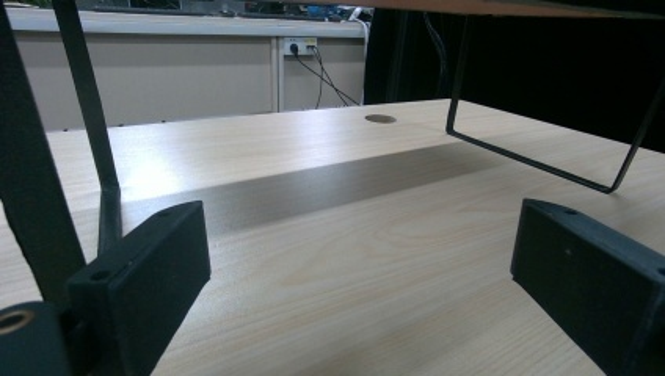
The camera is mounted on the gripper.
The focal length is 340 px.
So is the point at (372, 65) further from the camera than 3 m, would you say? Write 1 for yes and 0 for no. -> 0
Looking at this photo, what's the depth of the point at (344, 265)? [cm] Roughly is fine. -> 26 cm
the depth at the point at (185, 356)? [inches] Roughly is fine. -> 7 in
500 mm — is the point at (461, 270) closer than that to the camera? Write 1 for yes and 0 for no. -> 1
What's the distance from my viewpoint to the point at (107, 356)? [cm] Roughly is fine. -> 6 cm
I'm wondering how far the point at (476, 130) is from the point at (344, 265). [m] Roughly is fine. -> 0.48 m
